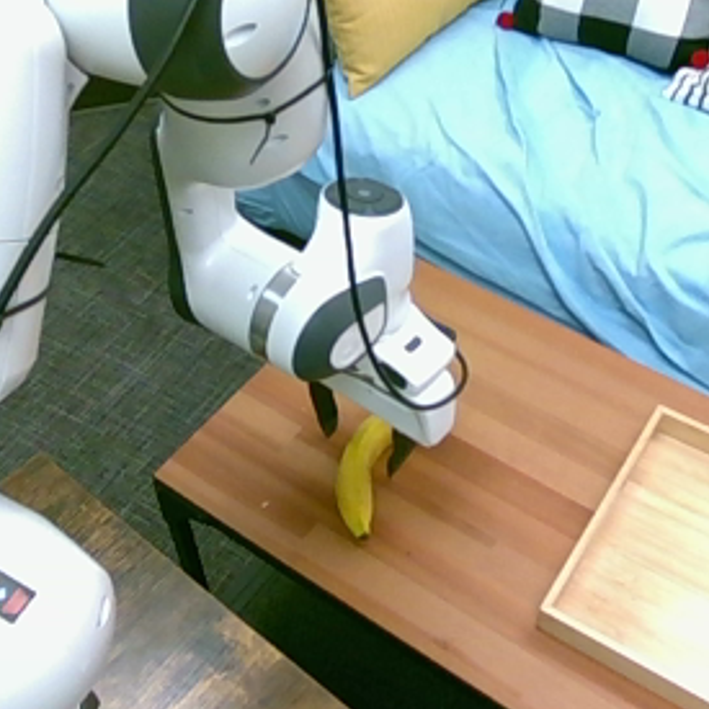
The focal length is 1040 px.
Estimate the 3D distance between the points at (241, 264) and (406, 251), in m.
0.14
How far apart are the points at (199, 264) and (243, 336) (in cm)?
7.1
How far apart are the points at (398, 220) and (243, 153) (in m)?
0.24
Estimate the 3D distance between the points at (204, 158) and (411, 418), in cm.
39.4
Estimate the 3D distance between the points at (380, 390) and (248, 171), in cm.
38.4
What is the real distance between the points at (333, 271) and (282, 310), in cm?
5.3
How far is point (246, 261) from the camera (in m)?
0.86
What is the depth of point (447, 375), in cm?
98.0
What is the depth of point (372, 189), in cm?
88.8
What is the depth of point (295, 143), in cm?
64.9
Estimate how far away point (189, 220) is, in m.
0.80
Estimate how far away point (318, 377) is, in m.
0.85
